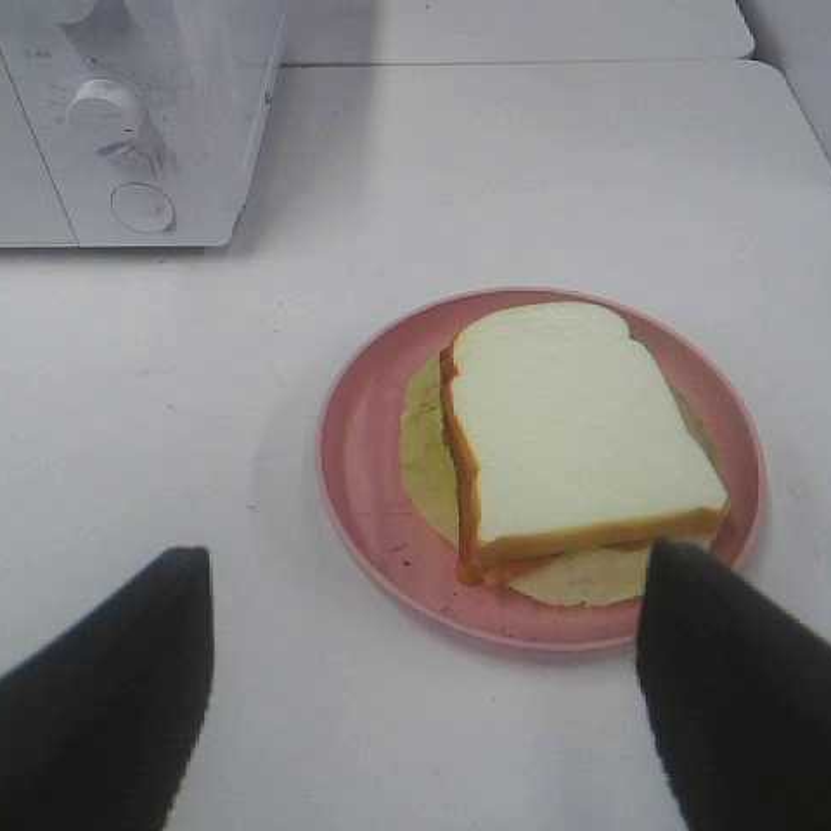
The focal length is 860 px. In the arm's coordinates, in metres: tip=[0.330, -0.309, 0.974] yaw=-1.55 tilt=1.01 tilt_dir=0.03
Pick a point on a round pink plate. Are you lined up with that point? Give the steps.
Round pink plate: pixel (360, 480)
Going straight down, the gripper lands: below the picture
Error right in the picture: about -0.027 m
Error up in the picture: about 0.164 m
Picture right, in the arm's axes = (cos(yaw), sin(yaw)) = (cos(-1.55), sin(-1.55)) = (0.021, -1.000)
Picture up, in the arm's axes = (-sin(yaw), cos(yaw)) = (1.000, 0.021)
Move = error right * picture right + error up * picture up = -0.027 * (0.021, -1.000) + 0.164 * (1.000, 0.021) = (0.163, 0.030) m
Target = tip + move = (0.330, -0.309) + (0.163, 0.030) = (0.493, -0.279) m
Distance to move = sqrt(0.163^2 + 0.030^2) = 0.166 m
Lined up (within 0.02 m)? 0.166 >= 0.02, so no
